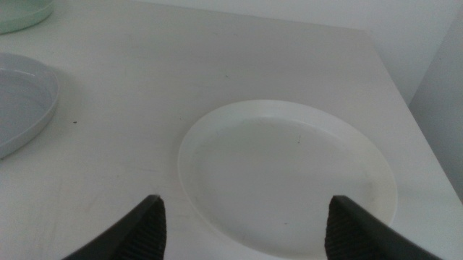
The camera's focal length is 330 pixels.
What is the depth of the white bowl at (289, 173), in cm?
27.8
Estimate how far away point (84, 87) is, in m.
0.381
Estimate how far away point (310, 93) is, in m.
0.421
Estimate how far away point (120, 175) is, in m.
0.284
